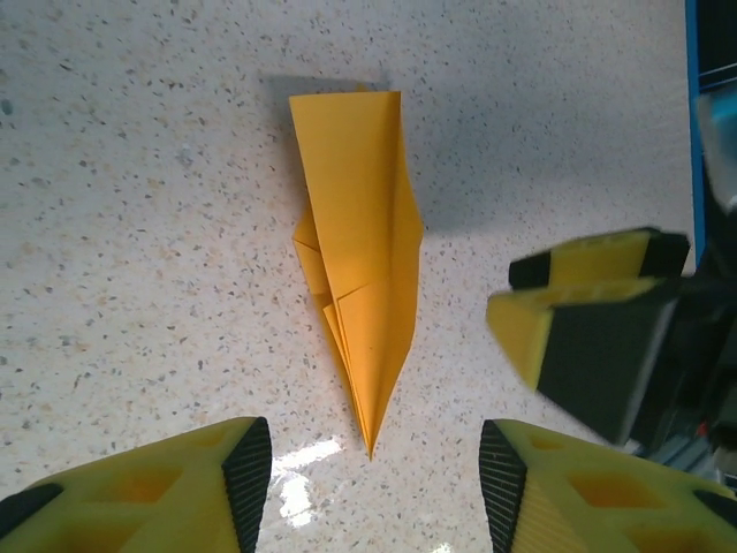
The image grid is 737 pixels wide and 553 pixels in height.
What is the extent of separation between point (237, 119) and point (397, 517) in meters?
0.247

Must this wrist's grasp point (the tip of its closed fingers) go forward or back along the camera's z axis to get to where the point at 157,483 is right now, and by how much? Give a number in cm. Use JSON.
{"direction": "back", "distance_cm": 2.3}

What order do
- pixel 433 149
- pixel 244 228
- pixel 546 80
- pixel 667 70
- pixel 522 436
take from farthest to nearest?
pixel 667 70
pixel 546 80
pixel 433 149
pixel 244 228
pixel 522 436

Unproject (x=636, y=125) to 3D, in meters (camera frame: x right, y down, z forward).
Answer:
(0.294, -0.165, 0.487)

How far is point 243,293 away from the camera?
21.9 centimetres

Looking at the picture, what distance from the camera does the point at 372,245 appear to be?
0.255m

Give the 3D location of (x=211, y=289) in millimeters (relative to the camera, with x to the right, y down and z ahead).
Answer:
(-73, 6, 209)

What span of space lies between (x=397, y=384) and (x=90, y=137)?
20.4cm

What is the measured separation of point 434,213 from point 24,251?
21.9 centimetres

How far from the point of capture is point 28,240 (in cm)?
16.8

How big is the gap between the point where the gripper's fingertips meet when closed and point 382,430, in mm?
186

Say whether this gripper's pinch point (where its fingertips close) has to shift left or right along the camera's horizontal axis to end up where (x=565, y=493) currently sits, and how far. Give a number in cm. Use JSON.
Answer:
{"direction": "right", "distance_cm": 2.6}

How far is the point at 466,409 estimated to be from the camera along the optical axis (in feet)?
1.035

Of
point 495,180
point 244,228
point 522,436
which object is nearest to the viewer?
point 522,436

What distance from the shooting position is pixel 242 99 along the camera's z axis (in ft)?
0.718

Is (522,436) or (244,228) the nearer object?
(522,436)

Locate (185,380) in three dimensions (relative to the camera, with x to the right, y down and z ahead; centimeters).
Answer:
(-8.2, 4.7, 20.2)

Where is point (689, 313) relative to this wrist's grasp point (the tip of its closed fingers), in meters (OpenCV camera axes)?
(0.101, -0.022, 0.049)

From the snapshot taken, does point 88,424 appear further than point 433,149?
No

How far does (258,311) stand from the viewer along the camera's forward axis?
22.3 centimetres

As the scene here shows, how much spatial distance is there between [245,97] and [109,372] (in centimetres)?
14.1

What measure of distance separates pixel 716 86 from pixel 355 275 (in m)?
0.676

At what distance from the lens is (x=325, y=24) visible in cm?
24.8

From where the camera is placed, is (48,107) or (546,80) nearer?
(48,107)

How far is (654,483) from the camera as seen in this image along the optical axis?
0.207ft

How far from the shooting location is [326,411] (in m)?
0.246

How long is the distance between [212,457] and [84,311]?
0.140 meters
